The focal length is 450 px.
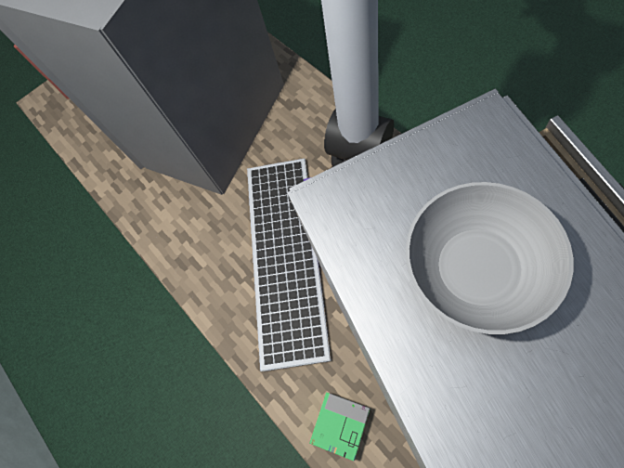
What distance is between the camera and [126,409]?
58.00 inches

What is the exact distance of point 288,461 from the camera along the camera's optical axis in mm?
1333

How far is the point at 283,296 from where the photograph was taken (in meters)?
0.861

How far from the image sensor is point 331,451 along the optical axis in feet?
2.409

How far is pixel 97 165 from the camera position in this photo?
107.6 centimetres

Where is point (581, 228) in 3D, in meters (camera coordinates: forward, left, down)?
(0.398, -0.248, -0.005)

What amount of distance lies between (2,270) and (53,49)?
4.567ft

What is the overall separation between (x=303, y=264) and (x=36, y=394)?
1.220 meters

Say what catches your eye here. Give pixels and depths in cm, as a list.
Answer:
- keyboard (284, 272): 88.3 cm
- box (340, 426): 74.7 cm
- bowl (489, 258): 39.8 cm

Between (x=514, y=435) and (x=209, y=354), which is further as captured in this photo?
(x=209, y=354)

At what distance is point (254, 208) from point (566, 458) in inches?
28.61

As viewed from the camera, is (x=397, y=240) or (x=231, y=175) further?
(x=231, y=175)

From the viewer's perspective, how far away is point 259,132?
104.0 centimetres

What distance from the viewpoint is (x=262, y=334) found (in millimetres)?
843

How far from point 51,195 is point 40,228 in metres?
0.147

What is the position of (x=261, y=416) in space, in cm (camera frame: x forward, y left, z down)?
(139.5, 15.5, 56.6)

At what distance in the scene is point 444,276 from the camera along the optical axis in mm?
398

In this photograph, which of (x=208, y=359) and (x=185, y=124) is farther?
(x=208, y=359)
